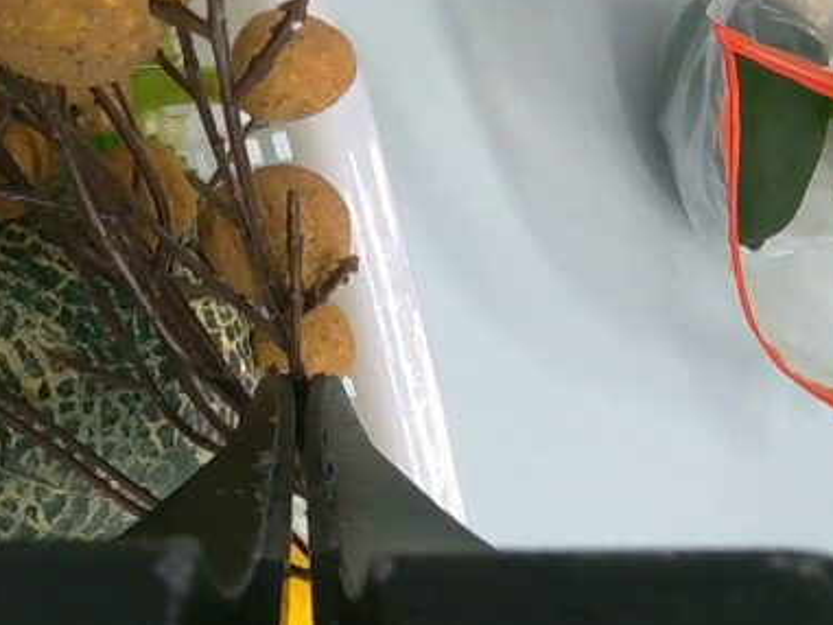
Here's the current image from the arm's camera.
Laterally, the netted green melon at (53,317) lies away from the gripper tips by 5 centimetres left.
